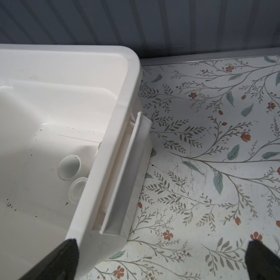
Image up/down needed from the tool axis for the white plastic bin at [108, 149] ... up
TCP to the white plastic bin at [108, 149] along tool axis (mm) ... 67
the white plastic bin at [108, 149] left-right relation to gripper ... left
